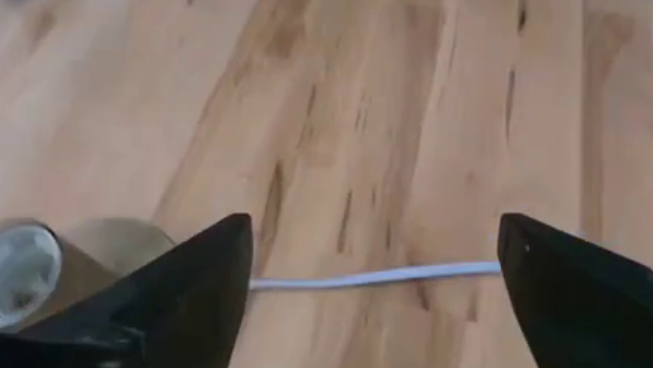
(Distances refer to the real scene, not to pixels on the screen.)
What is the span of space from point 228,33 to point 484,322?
0.789ft

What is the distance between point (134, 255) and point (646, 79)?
31.3 cm

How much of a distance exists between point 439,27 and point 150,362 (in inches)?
11.90

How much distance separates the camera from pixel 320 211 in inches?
10.38

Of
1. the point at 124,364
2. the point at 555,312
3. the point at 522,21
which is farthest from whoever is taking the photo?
the point at 522,21

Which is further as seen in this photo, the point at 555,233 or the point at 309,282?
the point at 309,282

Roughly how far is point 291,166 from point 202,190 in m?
0.051

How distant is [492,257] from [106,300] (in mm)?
211

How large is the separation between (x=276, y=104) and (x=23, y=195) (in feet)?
0.507

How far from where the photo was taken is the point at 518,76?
0.971 feet

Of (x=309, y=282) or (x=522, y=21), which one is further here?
(x=522, y=21)

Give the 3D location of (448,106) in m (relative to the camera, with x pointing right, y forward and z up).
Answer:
(0.073, 0.289, 0.047)

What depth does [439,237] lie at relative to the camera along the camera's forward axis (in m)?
0.251

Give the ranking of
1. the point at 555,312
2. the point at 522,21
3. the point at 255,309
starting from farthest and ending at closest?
1. the point at 522,21
2. the point at 255,309
3. the point at 555,312

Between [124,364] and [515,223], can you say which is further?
[515,223]

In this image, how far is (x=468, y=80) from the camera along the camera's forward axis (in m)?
0.297

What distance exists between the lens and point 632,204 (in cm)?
25.1

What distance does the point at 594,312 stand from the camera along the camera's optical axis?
0.075m

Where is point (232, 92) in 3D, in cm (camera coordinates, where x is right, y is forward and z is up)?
(-5.9, 30.5, 5.8)

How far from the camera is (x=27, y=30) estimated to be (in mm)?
346

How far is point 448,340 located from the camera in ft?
0.748

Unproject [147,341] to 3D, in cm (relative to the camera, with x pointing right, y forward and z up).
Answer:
(-2.2, 6.1, -1.9)

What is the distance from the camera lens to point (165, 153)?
28.9 cm
